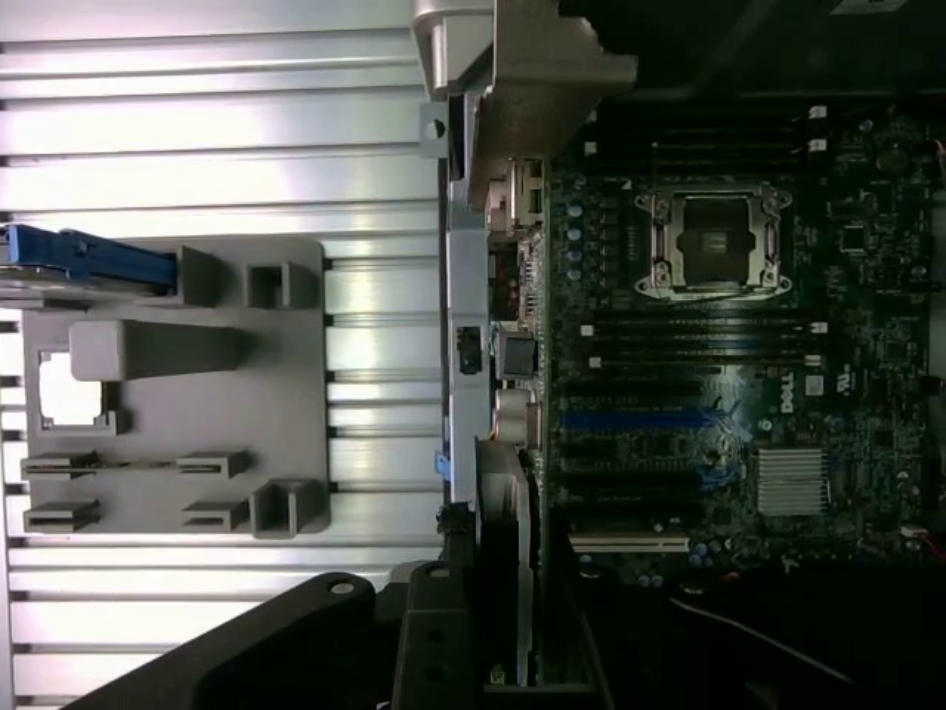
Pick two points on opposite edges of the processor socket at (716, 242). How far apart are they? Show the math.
Physical size ≈ 8.3 cm
Endpoints: (653, 244), (780, 241)
Size in the image = √((780 − 653)² + (244 − 241)²) = 127 px
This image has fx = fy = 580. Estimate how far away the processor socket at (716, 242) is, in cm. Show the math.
Depth = focal length × physical size ÷ size in the image = 580 × 8.3 ÷ 127 = 37.9 cm
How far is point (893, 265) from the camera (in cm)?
37.4
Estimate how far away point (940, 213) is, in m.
0.379
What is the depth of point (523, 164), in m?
0.133
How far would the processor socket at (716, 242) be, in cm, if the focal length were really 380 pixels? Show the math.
Depth = focal length × physical size ÷ size in the image = 380 × 8.3 ÷ 127 = 24.8 cm
